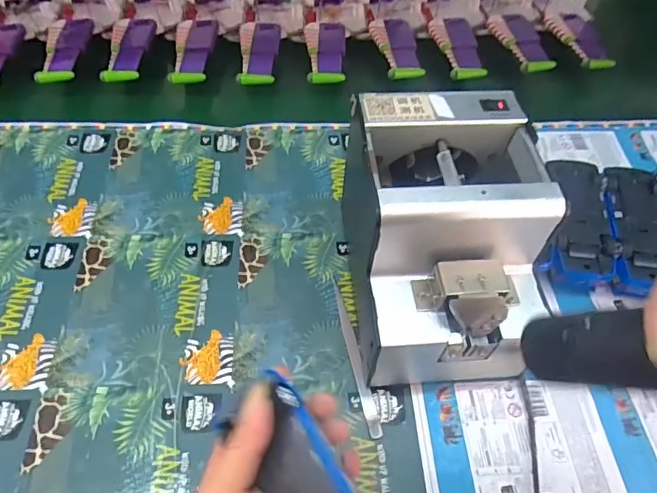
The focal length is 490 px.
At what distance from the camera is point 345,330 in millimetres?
407

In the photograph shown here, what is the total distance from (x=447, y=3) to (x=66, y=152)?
54.2 centimetres

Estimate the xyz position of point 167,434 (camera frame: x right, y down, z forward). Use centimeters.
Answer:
(-11.7, 13.6, 35.3)

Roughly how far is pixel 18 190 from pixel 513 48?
1.976 ft

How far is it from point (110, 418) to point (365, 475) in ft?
0.625

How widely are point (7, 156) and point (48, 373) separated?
25.5 cm

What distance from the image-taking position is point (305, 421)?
0.288m

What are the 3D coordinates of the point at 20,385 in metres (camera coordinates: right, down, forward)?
(-0.234, 0.105, 0.368)

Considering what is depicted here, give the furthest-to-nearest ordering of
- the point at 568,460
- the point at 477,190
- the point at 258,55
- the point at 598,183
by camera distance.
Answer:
the point at 258,55 → the point at 598,183 → the point at 568,460 → the point at 477,190

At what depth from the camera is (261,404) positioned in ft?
0.920

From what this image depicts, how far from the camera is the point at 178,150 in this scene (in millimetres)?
516

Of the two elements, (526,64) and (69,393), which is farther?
(526,64)

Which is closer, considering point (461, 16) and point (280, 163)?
point (280, 163)

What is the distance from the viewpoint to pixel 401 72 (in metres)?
0.583

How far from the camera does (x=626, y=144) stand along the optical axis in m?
0.558

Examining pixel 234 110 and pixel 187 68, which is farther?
pixel 234 110

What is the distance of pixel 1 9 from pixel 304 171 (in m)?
0.462

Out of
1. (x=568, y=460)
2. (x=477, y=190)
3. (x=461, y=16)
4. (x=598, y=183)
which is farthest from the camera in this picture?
(x=461, y=16)

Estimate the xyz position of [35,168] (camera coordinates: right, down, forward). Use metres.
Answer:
(-0.296, -0.079, 0.492)

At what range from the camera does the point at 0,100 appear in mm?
596

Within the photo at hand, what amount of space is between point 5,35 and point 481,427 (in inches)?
26.74

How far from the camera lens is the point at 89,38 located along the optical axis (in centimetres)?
59.7

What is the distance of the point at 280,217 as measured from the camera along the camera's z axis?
47.4 cm
